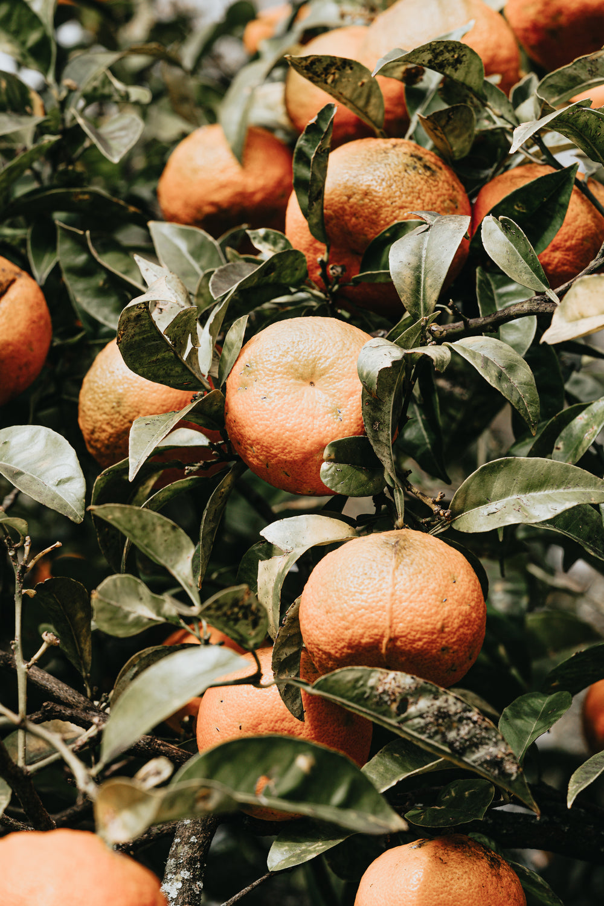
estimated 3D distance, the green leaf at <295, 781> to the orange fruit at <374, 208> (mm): 274
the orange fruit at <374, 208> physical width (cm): 8.4
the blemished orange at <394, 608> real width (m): 0.072
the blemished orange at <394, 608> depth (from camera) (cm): 35.2
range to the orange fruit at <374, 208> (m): 0.449
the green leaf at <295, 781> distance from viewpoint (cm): 30.0
